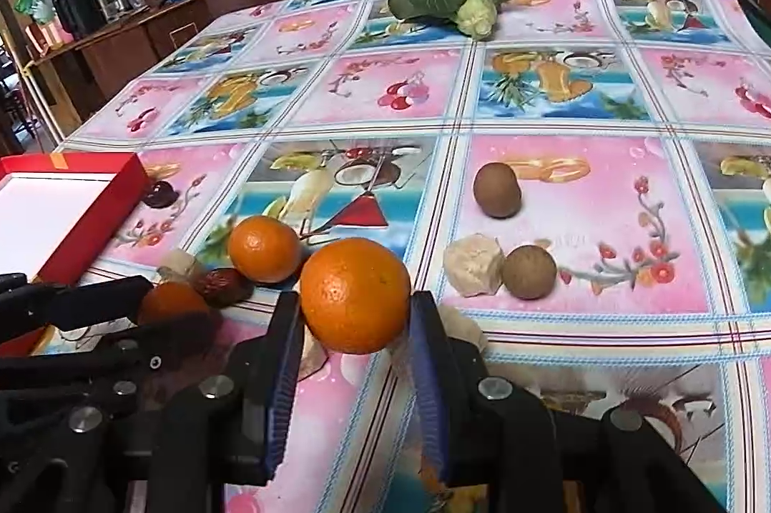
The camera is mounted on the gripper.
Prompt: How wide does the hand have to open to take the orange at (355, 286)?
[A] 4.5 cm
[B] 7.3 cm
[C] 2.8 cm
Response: [C]

